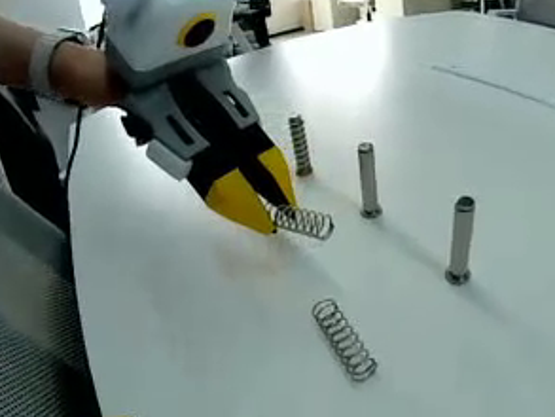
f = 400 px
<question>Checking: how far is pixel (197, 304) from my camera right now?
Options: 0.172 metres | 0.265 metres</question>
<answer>0.265 metres</answer>
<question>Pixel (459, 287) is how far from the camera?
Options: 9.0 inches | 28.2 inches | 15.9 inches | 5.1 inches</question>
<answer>9.0 inches</answer>
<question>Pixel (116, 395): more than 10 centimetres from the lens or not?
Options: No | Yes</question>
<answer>Yes</answer>
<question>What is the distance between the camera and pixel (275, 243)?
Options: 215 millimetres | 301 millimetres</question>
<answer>301 millimetres</answer>
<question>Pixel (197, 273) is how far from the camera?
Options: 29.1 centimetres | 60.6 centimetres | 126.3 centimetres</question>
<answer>29.1 centimetres</answer>
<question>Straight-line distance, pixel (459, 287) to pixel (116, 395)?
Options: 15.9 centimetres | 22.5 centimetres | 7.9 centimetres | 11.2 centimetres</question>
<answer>22.5 centimetres</answer>
